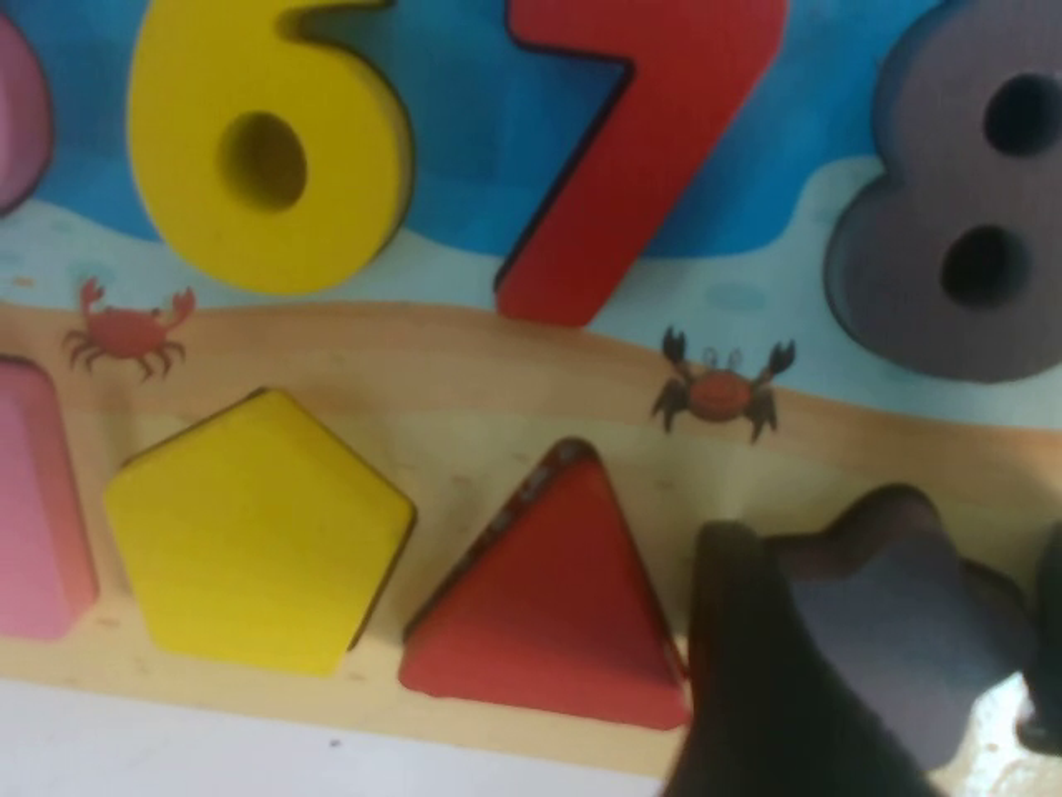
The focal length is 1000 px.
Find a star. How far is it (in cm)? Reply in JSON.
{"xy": [930, 640], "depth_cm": 11.5}
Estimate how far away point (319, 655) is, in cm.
12.6
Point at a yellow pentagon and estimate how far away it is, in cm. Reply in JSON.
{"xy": [258, 532], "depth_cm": 12.1}
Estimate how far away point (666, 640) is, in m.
0.12
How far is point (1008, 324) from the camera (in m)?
0.10
